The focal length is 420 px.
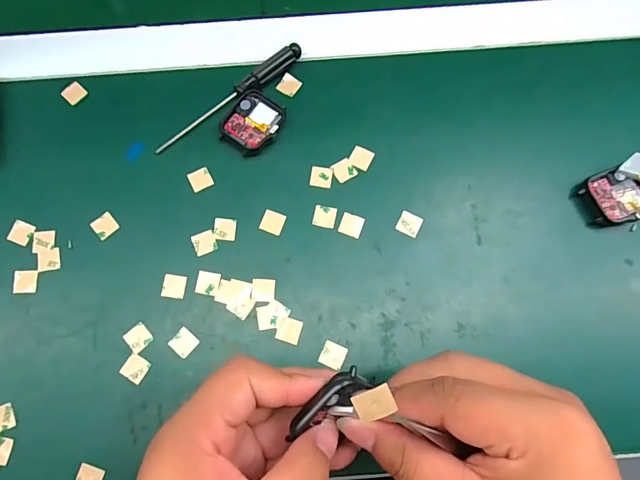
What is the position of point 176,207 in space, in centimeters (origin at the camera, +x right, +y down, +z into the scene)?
(-10.4, -2.3, 29.9)

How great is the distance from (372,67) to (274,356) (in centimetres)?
22.7

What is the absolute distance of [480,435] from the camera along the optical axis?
177 millimetres

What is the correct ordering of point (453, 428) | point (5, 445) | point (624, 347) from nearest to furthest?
1. point (453, 428)
2. point (5, 445)
3. point (624, 347)

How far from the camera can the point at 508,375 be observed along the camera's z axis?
0.20 m

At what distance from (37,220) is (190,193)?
0.11 metres

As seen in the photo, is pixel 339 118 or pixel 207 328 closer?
pixel 207 328

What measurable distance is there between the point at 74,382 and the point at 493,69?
0.37 metres

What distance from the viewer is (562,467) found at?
16.2 cm

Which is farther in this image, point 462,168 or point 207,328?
point 462,168

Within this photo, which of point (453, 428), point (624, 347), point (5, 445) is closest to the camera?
point (453, 428)

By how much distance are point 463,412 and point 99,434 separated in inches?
8.63

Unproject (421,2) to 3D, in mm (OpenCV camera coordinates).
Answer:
(545, -1293, 2371)

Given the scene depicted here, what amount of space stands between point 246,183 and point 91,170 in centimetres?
11.5

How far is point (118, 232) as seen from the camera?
290 millimetres

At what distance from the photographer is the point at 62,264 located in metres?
0.28

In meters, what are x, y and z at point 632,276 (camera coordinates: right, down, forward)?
(0.215, 0.025, 0.316)

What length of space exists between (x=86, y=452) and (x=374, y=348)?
0.638 ft

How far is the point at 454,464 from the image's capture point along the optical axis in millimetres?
186

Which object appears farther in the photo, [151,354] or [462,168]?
[462,168]

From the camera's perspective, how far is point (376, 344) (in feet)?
0.94

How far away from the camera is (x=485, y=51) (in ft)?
1.12

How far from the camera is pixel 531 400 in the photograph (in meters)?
0.18
